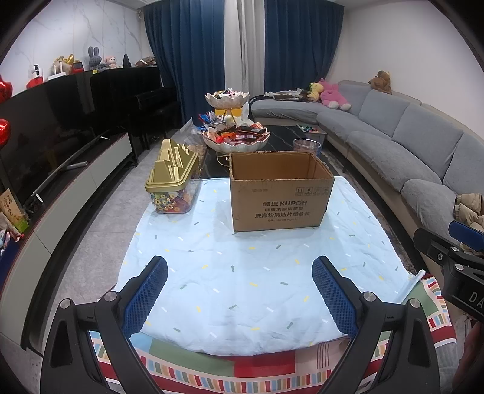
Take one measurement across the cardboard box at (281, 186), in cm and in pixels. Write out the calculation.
True size: about 20.8 cm
Opposite edges: (280, 151), (284, 228)
Apparent size = sqrt((284 - 280)^2 + (228 - 151)^2) = 77 px
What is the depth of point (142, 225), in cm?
48.4
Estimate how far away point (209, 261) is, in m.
0.403
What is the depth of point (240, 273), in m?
0.377
